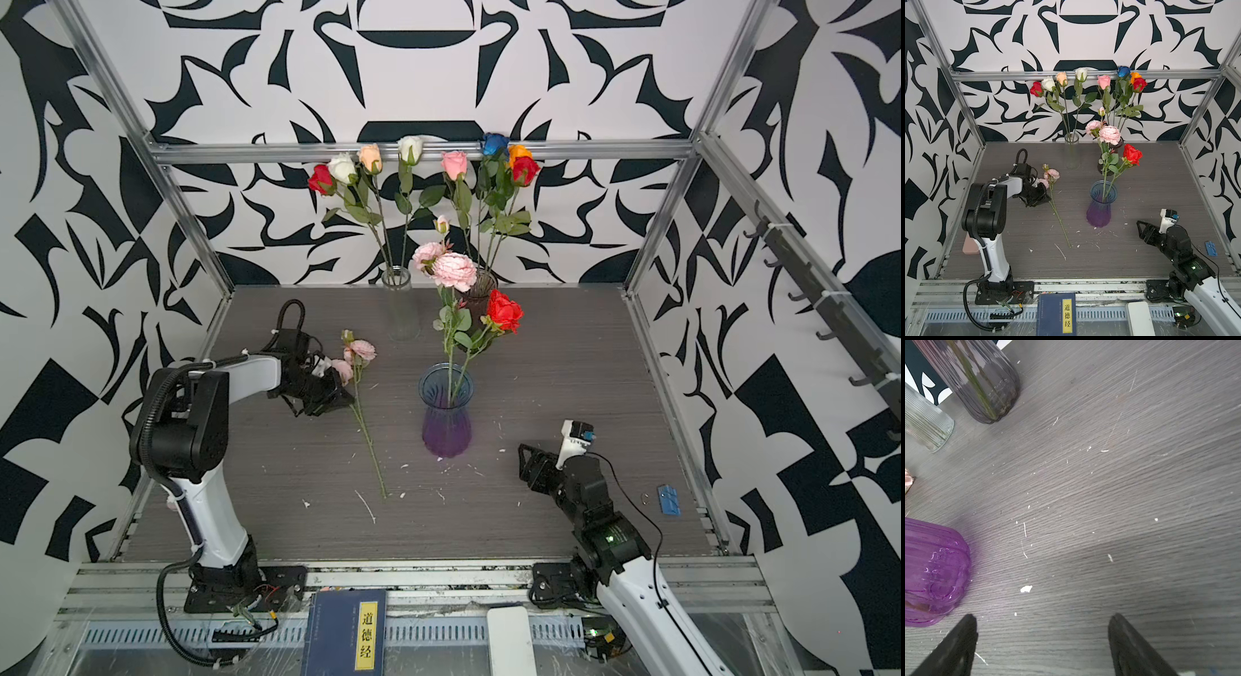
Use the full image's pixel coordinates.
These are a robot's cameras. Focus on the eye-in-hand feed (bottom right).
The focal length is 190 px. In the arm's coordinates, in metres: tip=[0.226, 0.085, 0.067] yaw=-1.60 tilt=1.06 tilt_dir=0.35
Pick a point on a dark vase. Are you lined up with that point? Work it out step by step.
Dark vase: pixel (983, 383)
Going straight down, the gripper lands at: (1090, 621)
Gap right in the image ≈ -0.099 m
Gap up in the image ≈ 0.269 m
Image right, in the arm's axes = (cos(yaw), sin(yaw)) = (cos(-1.60), sin(-1.60)) = (-0.029, -1.000)
Image up, in the arm's axes = (-sin(yaw), cos(yaw)) = (1.000, -0.029)
Move = gap right × image right + gap up × image up = -0.099 × (-0.029, -1.000) + 0.269 × (1.000, -0.029) = (0.272, 0.091) m
Target = tip + move = (0.226, 0.085) + (0.272, 0.091) = (0.498, 0.176) m
Length of the move = √(0.272² + 0.091²) = 0.287 m
Lined up (within 0.02 m)? 0.287 ≥ 0.02, so no
